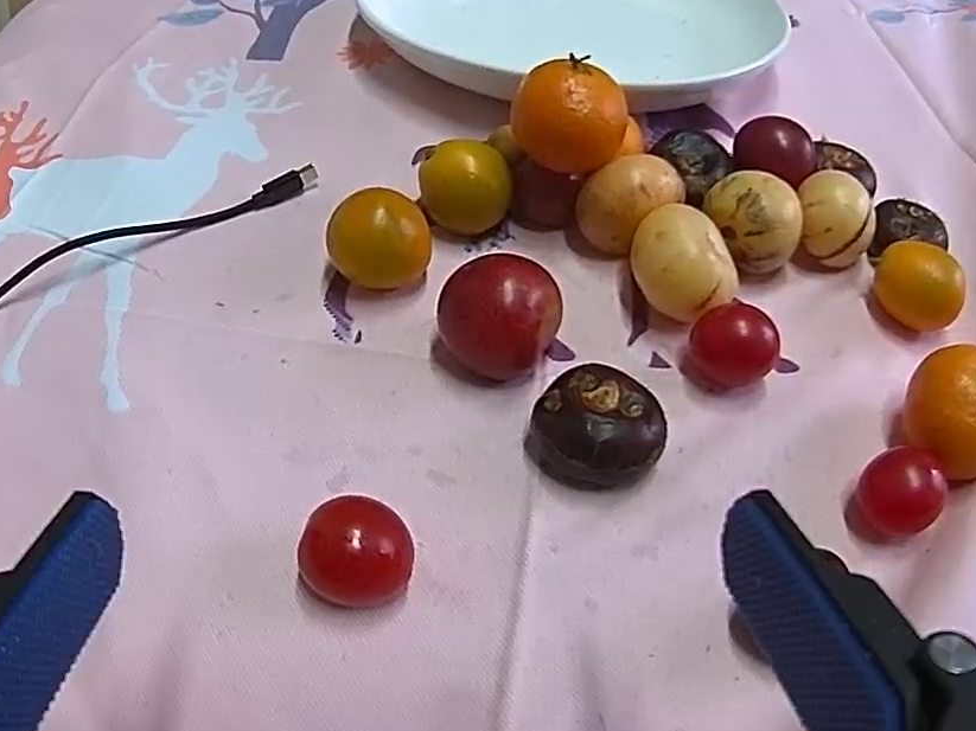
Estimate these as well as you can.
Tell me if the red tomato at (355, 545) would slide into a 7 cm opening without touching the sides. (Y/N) Y
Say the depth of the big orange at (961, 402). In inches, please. 7.3 in
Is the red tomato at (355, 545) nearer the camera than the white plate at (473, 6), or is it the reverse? the red tomato
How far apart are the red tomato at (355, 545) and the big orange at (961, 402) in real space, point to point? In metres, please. 0.193 m
